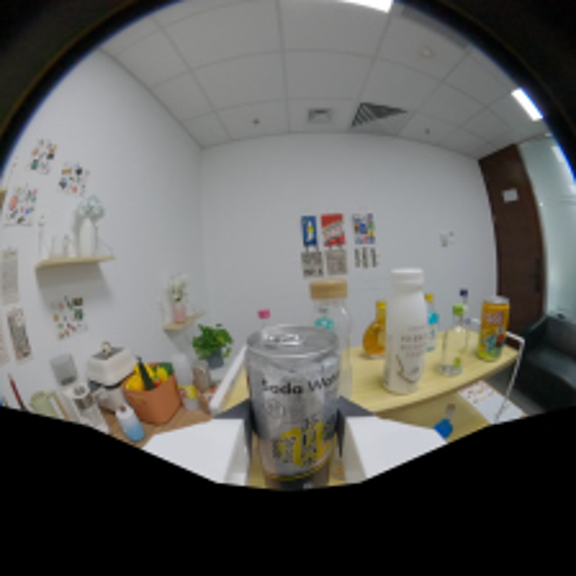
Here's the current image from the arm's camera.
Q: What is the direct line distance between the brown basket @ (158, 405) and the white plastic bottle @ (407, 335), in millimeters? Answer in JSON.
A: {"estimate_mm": 725}
